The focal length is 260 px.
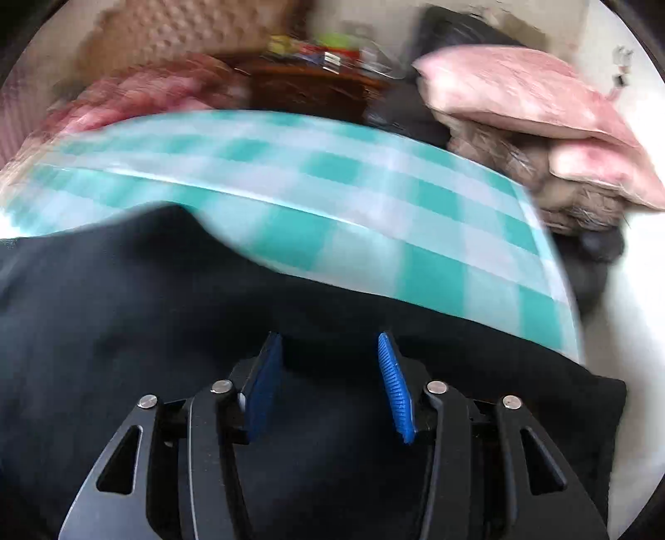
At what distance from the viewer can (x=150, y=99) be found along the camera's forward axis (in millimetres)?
585

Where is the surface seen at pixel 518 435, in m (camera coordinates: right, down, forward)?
(0.049, 0.043, 0.045)

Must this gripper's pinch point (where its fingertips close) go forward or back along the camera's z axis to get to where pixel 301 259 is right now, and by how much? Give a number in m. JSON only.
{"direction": "forward", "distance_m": 0.041}

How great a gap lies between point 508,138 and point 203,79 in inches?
43.75

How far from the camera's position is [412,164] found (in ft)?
0.88

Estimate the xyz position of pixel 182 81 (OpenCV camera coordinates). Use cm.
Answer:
(-61.1, -78.1, 66.5)

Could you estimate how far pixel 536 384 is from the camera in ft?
0.36

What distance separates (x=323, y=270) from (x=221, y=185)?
0.14 meters

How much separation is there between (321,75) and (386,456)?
1.03 metres

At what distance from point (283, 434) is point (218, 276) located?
89 millimetres

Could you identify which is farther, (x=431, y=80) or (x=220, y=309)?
(x=431, y=80)

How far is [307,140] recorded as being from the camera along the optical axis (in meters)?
0.28

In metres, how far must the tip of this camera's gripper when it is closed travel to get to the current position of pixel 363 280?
0.05

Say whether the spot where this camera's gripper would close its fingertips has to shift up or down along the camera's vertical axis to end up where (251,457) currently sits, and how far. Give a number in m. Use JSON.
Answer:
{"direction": "down", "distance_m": 0.041}

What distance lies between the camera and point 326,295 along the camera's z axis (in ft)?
0.44

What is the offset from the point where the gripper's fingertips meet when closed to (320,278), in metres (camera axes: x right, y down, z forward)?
(-0.010, -0.035, 0.034)

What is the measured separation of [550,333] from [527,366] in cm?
6.8

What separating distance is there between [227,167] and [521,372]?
304 mm

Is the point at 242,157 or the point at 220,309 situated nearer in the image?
the point at 220,309

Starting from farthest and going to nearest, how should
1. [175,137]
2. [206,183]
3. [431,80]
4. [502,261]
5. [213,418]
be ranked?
[431,80] → [175,137] → [206,183] → [502,261] → [213,418]

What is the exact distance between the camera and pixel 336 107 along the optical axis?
32.18 inches

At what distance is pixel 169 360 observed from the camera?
105mm

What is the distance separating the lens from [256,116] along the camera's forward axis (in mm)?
326

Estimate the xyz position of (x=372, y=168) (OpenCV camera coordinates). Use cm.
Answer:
(4.0, -11.2, 25.0)

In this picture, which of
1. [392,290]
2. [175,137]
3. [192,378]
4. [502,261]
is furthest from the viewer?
[175,137]

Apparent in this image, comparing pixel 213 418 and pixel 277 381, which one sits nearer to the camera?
pixel 213 418

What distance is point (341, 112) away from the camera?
2.724 ft
